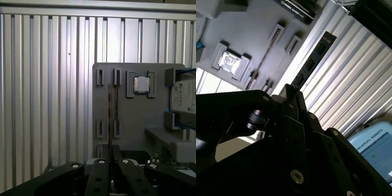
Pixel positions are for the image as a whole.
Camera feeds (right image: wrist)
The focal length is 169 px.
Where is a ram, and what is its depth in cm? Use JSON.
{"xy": [313, 59], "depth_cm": 14.2}
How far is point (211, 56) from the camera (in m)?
0.330
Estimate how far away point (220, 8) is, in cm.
17.9
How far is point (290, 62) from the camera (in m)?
0.337
